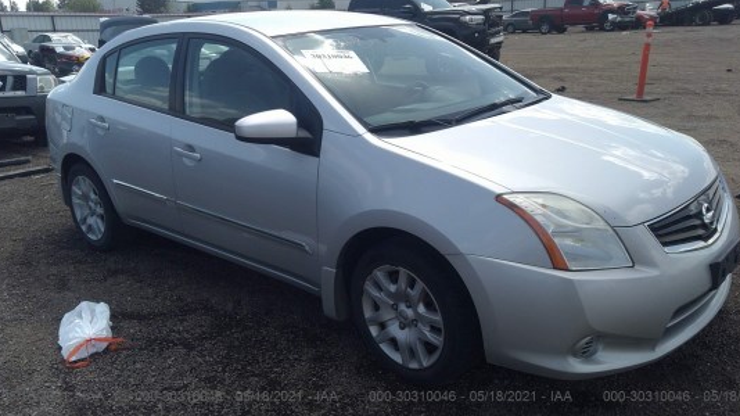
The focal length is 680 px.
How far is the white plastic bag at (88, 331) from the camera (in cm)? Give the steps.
Opposite edges: (84, 300), (83, 360)
Actual size ≈ 32.1 cm
Size in the image = √((84 - 83)² + (360 - 300)²) = 60 px
Distance from the camera = focal length × actual size / size in the image = 680 × 32.1 / 60 = 363.8 cm
